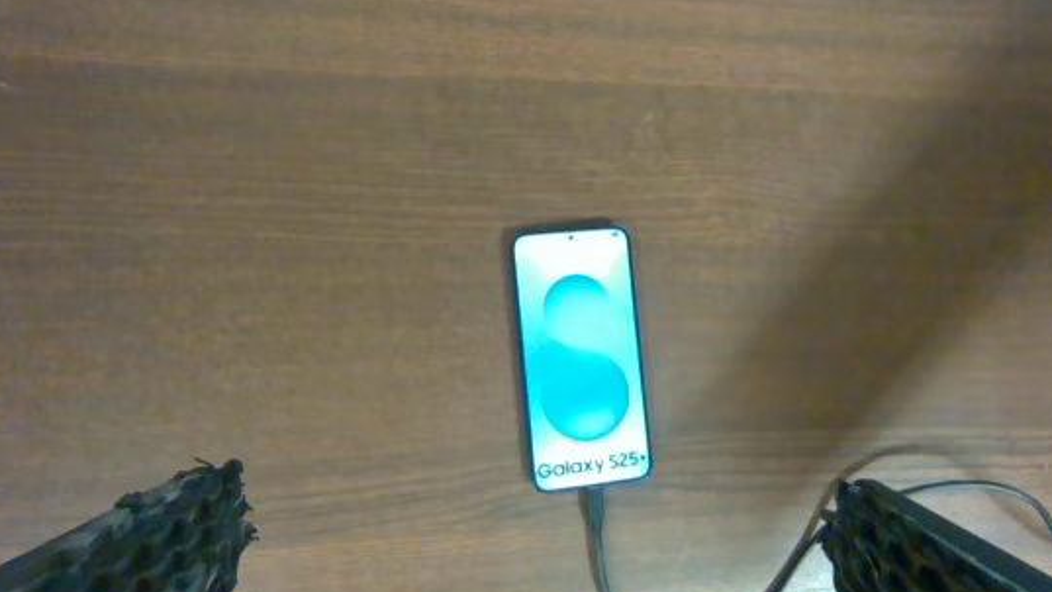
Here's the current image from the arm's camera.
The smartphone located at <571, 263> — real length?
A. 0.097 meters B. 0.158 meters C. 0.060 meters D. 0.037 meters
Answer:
B
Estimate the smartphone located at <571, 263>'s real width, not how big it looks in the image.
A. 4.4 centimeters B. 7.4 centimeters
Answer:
B
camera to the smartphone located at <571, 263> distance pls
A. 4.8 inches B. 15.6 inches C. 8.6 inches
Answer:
B
